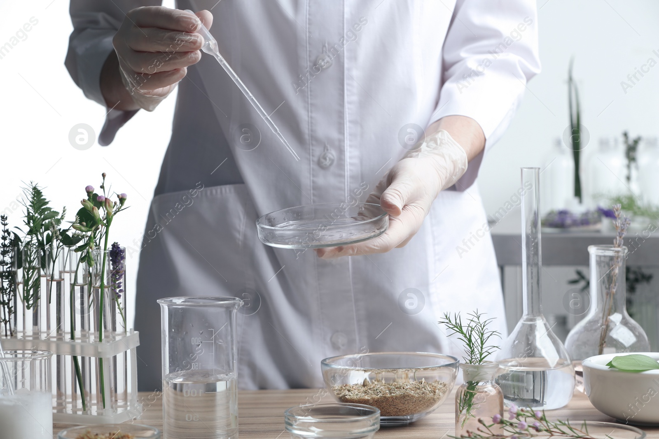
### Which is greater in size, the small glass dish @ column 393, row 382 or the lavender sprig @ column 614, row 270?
the lavender sprig

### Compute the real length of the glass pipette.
6.5 inches

